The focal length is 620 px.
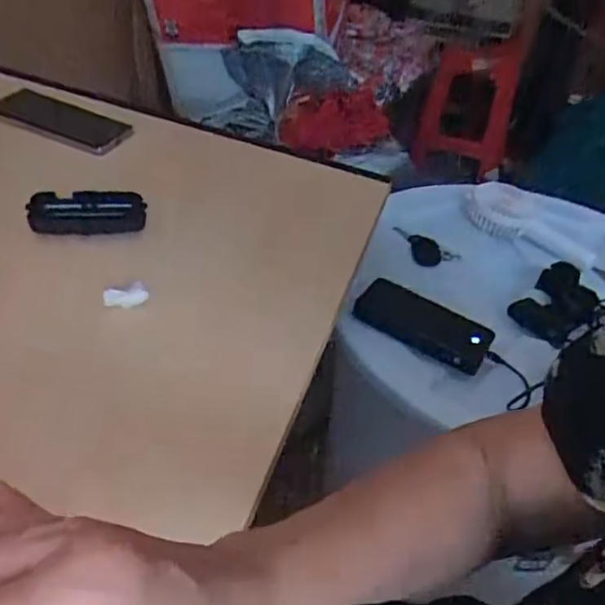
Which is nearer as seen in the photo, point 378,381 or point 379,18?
point 378,381

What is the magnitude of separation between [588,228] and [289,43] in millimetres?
684

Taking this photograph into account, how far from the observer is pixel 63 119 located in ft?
2.525

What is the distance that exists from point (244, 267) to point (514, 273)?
0.407 meters

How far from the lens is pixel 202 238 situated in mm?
778

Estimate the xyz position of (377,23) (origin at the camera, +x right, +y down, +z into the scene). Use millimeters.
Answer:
(232, -868, 1936)

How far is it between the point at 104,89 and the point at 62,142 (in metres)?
0.726

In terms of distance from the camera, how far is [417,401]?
0.681m

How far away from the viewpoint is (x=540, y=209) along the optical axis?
969 millimetres

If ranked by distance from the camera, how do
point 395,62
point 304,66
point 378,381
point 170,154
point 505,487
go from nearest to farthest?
1. point 505,487
2. point 378,381
3. point 170,154
4. point 304,66
5. point 395,62

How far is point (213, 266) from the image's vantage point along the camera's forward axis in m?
0.799

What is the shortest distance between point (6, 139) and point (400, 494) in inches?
27.74

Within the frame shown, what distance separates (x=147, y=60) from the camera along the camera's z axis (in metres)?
1.297

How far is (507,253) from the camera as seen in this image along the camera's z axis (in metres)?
0.936

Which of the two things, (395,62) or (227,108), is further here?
(395,62)

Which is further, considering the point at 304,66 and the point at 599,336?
the point at 304,66

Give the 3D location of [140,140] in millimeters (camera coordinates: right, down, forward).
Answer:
(-210, -210, 807)

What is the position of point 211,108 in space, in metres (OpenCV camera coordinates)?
(-0.198, -0.423, 1.359)

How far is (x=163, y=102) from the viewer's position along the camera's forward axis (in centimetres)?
137.6

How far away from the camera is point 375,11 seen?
191.7 centimetres

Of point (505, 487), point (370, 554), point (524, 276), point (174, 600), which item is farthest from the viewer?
point (524, 276)

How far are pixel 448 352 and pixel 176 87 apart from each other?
920 millimetres

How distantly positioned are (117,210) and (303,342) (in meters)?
0.331
